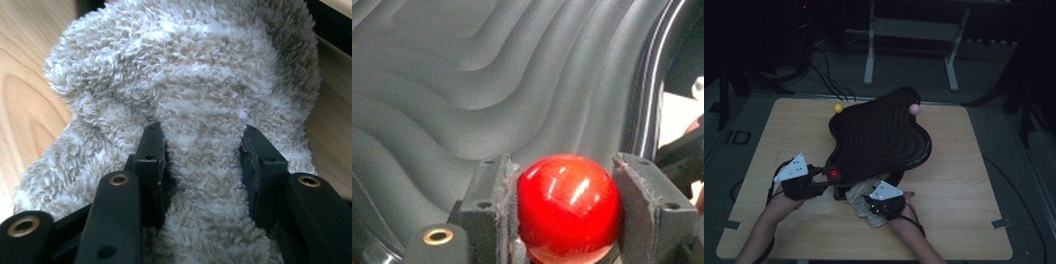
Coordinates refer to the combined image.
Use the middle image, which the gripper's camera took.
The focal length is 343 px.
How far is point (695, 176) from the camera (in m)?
0.221
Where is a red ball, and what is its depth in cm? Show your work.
Position in the image: (568, 214)
Edge pixels: (519, 213), (618, 213)
Span in the image = 618 - 519 = 99 px
True span ≈ 2.8 cm
Depth = focal length · true span / span in the image = 343 · 2.8 / 99 = 9.7 cm
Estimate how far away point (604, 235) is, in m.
0.092
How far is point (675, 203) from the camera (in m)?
0.077
